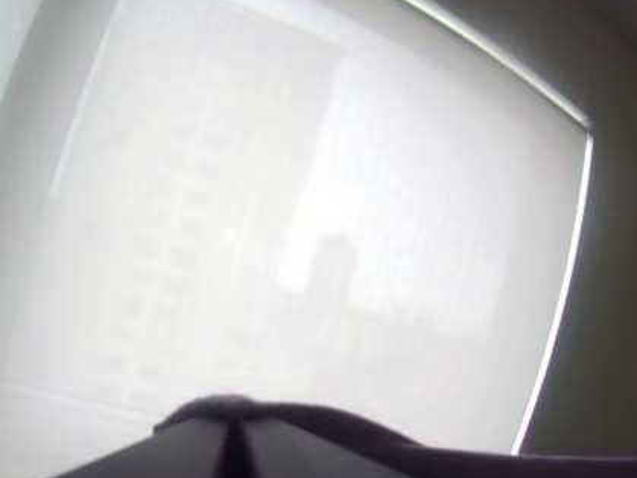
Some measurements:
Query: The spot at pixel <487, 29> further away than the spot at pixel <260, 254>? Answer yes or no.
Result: yes
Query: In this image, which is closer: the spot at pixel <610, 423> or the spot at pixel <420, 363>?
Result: the spot at pixel <420, 363>
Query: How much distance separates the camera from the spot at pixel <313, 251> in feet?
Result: 3.3 ft
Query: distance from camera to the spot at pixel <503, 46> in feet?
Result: 4.0 ft
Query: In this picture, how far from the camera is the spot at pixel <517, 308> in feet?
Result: 4.2 ft
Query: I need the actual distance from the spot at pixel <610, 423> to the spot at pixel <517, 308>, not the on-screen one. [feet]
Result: 2.3 ft
